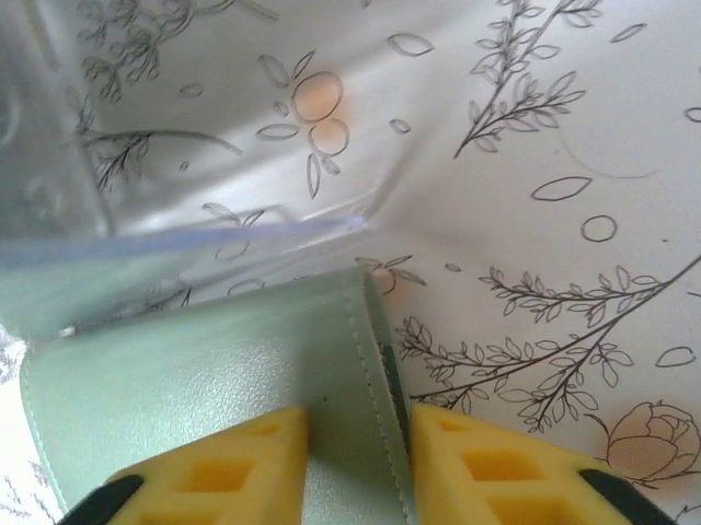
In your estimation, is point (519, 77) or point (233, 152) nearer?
point (519, 77)

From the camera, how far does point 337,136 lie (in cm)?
10.1

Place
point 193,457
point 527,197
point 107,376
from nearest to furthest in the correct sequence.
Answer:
point 193,457, point 527,197, point 107,376

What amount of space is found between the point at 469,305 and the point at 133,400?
0.288 ft

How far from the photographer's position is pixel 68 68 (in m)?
0.12

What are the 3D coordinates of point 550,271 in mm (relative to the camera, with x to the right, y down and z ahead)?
(42, 2, 90)

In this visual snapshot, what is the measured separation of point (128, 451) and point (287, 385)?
0.170 ft

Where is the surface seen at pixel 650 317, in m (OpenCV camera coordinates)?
(0.060, 0.011, 0.086)

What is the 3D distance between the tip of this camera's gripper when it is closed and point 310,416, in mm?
11

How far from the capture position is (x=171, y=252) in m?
0.12

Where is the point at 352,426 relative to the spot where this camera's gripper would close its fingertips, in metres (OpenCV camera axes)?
(-0.002, 0.001, 0.001)

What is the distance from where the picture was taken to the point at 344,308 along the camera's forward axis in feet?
0.30

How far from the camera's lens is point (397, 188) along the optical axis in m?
0.10

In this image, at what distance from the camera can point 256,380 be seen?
99mm

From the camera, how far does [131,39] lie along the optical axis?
11.4 centimetres

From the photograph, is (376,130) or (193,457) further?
(376,130)

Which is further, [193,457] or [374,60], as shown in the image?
[374,60]

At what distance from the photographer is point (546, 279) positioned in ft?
0.30

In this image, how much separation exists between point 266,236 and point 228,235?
1.1cm

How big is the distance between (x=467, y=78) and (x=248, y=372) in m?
0.08

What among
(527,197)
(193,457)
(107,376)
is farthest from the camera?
(107,376)

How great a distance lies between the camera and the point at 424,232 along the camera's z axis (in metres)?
0.10

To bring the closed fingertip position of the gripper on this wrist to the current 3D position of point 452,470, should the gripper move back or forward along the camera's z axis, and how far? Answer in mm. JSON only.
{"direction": "back", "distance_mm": 29}

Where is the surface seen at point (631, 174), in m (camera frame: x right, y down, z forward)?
(0.055, -0.017, 0.083)

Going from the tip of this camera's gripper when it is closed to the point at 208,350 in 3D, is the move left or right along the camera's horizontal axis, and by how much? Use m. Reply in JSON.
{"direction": "left", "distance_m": 0.036}

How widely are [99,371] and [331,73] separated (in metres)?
0.10
